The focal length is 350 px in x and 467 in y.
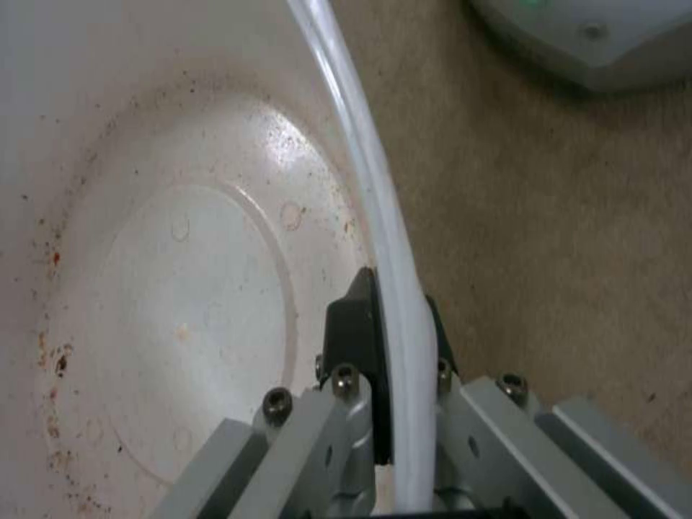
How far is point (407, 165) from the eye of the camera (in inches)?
28.89

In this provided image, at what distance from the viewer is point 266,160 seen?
17.9 centimetres

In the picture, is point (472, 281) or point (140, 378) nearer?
point (140, 378)

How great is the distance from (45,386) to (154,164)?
102mm

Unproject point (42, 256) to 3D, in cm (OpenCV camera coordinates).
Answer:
(-15.7, -0.3, 18.2)

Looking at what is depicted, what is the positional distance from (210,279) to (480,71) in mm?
644

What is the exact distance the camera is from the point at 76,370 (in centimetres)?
18.4

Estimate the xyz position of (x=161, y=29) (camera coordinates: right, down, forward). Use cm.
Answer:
(-8.7, -8.3, 16.5)

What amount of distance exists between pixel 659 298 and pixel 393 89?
0.538 metres

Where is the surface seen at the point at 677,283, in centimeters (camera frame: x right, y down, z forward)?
(52.0, 2.3, 55.0)

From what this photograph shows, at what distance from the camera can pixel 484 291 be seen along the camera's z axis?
68.3cm

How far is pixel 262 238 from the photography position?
0.180m

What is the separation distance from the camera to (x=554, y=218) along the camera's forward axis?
0.625 metres

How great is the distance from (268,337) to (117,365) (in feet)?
0.275

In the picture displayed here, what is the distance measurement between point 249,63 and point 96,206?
10.6cm

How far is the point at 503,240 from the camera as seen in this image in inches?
26.13

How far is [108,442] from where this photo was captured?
18.0 cm

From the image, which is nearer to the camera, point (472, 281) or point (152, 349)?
point (152, 349)

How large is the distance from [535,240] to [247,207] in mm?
606

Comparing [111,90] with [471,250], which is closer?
[111,90]

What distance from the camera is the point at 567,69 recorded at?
0.537m
